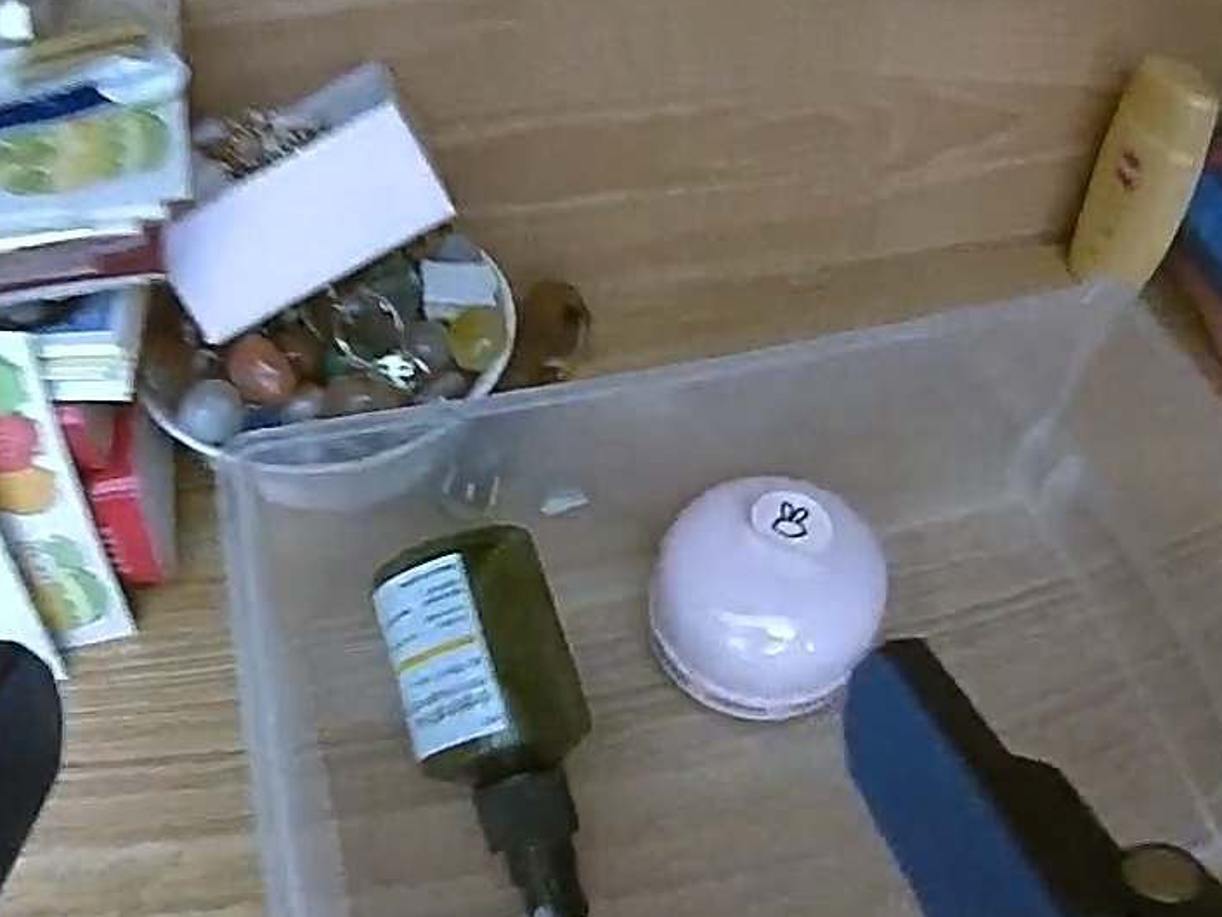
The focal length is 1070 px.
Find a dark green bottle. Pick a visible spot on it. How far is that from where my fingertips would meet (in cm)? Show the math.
Where the fingertips would meet: pixel (455, 642), depth ≈ 13.1 cm
Dark green bottle: pixel (489, 685), depth ≈ 22.5 cm
Ahead = object depth - fingertip depth = 22.5 - 13.1 = 9.4 cm
Right of the fingertips ≈ 0.7 cm
Down from the fingertips ≈ 3.5 cm
Total distance = √(ahead² + right² + down²) = √(9.4² + 0.7² + 3.5²) = 10.1 cm
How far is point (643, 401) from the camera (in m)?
0.26
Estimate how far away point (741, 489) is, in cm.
26.8
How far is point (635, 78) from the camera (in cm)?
33.4
